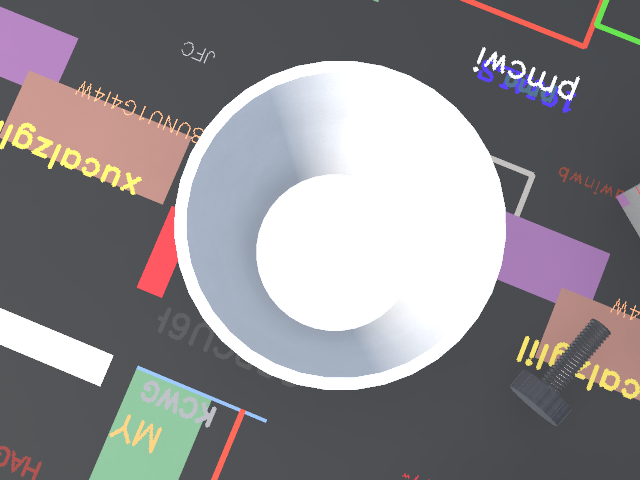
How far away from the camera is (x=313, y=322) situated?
0.320 metres

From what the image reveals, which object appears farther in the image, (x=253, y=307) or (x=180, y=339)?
(x=180, y=339)

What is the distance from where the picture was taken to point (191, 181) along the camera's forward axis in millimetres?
244

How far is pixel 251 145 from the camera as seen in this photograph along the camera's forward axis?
10.67 inches

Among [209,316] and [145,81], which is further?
[145,81]

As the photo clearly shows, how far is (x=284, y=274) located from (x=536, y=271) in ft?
0.275

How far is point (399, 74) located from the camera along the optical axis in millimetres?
247

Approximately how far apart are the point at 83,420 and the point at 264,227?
86mm

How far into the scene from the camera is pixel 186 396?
32.1cm

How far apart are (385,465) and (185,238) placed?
119mm

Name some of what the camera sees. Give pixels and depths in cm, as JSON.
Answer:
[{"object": "cup", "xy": [340, 225], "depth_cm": 32.3}]

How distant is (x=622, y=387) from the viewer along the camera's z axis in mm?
322

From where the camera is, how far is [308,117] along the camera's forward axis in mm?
274

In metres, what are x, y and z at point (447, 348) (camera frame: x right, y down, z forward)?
(0.031, 0.027, 0.240)

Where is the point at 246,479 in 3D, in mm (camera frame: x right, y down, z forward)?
(-24, 78, 318)

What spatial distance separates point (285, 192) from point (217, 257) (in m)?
0.060

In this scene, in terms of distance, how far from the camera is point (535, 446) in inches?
12.59

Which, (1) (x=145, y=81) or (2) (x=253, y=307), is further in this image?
(1) (x=145, y=81)
